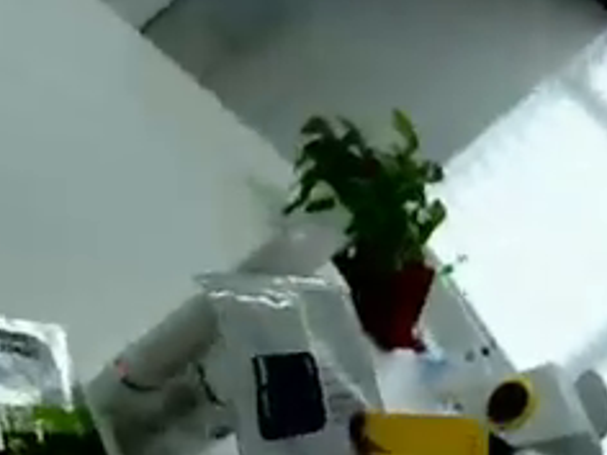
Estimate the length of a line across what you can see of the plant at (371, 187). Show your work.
True size ≈ 31.2 cm
Edge pixels: (296, 173), (437, 200)
Size in the image = √((437 − 296)² + (200 − 173)²) = 144 px
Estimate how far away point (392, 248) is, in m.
1.067
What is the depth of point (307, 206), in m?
1.120
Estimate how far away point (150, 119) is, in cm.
86.9
